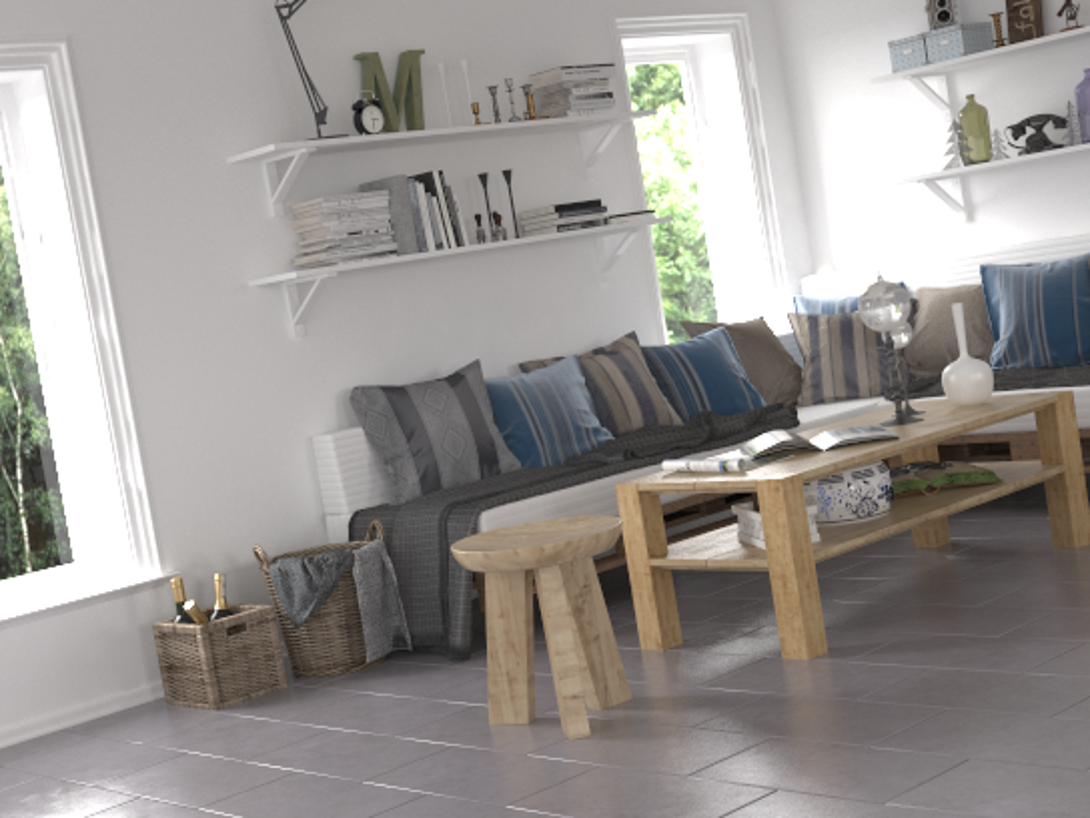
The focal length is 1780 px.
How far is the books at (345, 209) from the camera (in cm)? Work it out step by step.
Edge pixels: (291, 214), (388, 200)
Physical span ≈ 33.4 cm
Span in pixels = √((388 - 291)² + (214 - 200)²) = 98 px
Depth = focal length · physical span / span in pixels = 1780 · 33.4 / 98 = 606.7 cm
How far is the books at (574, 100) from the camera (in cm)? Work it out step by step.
Edge pixels: (534, 100), (614, 100)
Physical span ≈ 30.4 cm
Span in pixels = 614 - 534 = 80 px
Depth = focal length · physical span / span in pixels = 1780 · 30.4 / 80 = 676.4 cm
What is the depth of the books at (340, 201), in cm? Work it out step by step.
Edge pixels: (290, 208), (390, 197)
Physical span ≈ 34.1 cm
Span in pixels = √((390 - 290)² + (208 - 197)²) = 101 px
Depth = focal length · physical span / span in pixels = 1780 · 34.1 / 101 = 601.0 cm
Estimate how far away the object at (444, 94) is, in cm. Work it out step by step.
Edge pixels: (439, 60), (449, 126)
Physical span ≈ 24.1 cm
Span in pixels = √((449 - 439)² + (126 - 60)²) = 67 px
Depth = focal length · physical span / span in pixels = 1780 · 24.1 / 67 = 640.3 cm
